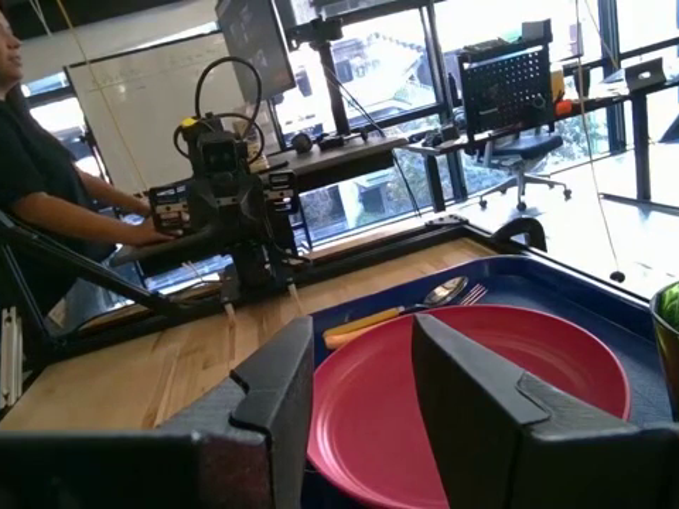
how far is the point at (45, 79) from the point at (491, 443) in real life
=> The distance from the point at (491, 443) to the point at (45, 79) is 345.4 centimetres.
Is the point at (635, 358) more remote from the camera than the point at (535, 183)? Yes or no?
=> no
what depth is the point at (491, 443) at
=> The z-distance from the camera to the point at (491, 443) is 6.8 centimetres.
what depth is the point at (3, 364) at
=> Seen from the camera, the point at (3, 364) lies at a depth of 65.0 centimetres.
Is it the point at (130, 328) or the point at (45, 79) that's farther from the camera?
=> In this photo, of the point at (130, 328) and the point at (45, 79), the more distant one is the point at (45, 79).
